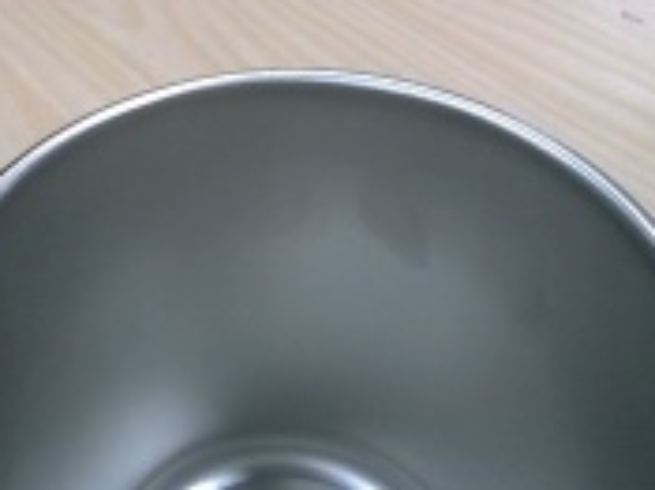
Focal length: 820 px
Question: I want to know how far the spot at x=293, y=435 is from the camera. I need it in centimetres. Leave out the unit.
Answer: 12.3

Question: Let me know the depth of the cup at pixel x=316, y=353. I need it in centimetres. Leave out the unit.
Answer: 11.9

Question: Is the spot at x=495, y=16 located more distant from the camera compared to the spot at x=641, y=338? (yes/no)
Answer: Yes

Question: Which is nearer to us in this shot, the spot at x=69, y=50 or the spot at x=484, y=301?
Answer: spot at x=484, y=301

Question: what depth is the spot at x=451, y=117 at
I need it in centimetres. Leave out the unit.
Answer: 10.0

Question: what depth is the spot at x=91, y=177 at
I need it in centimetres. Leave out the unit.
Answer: 9.6

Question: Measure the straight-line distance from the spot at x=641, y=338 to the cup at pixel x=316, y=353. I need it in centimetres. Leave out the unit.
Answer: 4.4

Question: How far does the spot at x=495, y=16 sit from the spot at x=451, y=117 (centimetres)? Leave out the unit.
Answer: 23.2

